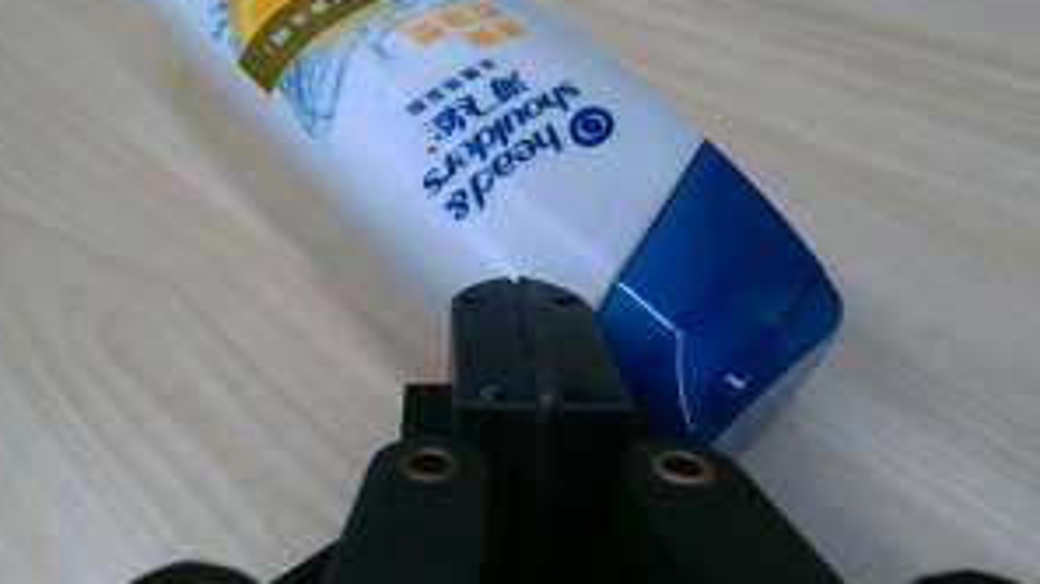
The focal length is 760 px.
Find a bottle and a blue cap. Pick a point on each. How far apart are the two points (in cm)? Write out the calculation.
Bottle: pixel (502, 155), depth ≈ 12.5 cm
Blue cap: pixel (719, 309), depth ≈ 8.9 cm
Difference across the image ≈ 3.3 cm
Depth difference = 12.5 - 8.9 = 3.6 cm
Distance = √(difference across the image² + depth difference²) = √(3.3² + 3.6²) = 4.9 cm
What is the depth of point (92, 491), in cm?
14.5
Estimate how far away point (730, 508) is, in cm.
6.4
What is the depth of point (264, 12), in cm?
14.8
